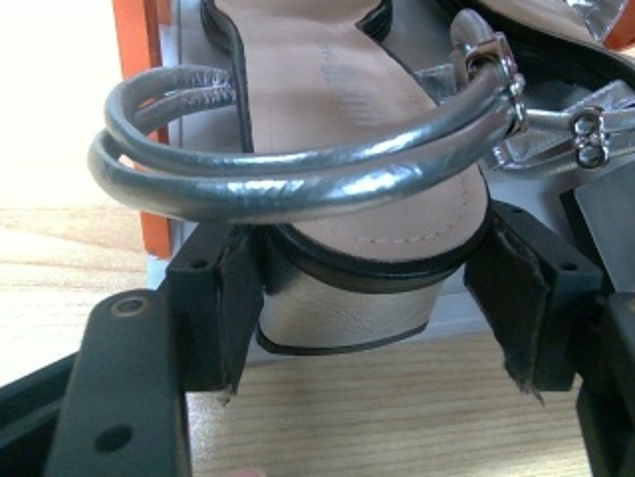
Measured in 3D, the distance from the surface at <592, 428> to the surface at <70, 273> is 13.6 centimeters.
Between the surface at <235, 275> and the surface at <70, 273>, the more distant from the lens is the surface at <70, 273>.
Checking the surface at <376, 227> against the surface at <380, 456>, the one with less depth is the surface at <376, 227>.
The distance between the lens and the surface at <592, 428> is 6.7 centimeters.
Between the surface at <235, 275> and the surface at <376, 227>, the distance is 2.7 centimeters.
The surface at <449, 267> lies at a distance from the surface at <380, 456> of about 6.9 centimeters.
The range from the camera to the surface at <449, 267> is 7.7 centimeters.
